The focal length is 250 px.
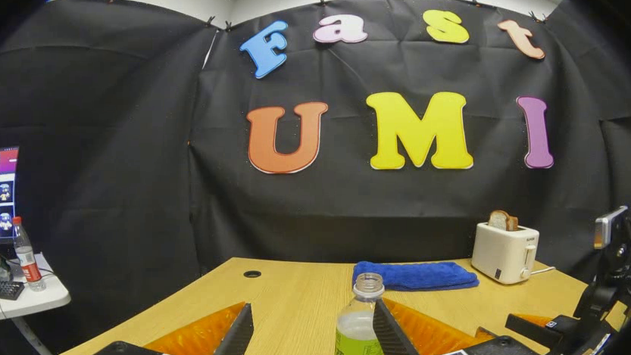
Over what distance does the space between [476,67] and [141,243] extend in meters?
1.357

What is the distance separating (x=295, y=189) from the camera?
0.773 meters

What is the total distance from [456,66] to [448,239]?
683 millimetres

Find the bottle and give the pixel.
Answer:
(357, 347)

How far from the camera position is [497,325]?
270 millimetres

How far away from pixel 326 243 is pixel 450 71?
0.808 meters

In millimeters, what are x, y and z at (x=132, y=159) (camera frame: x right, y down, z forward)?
(-600, -91, 637)

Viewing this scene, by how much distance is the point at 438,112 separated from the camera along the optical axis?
2.246 ft

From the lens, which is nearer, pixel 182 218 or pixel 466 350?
pixel 466 350

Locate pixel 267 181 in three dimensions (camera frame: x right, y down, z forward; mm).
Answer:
(-159, 13, 799)

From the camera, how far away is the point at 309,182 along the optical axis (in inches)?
30.19

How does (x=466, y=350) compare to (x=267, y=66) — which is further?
(x=267, y=66)

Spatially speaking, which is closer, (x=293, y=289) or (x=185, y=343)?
(x=185, y=343)

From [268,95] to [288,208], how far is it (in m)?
0.489

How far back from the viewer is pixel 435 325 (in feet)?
0.302

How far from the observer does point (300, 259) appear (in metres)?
0.759

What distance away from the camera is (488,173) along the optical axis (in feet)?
2.059

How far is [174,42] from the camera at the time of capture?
78.0 cm
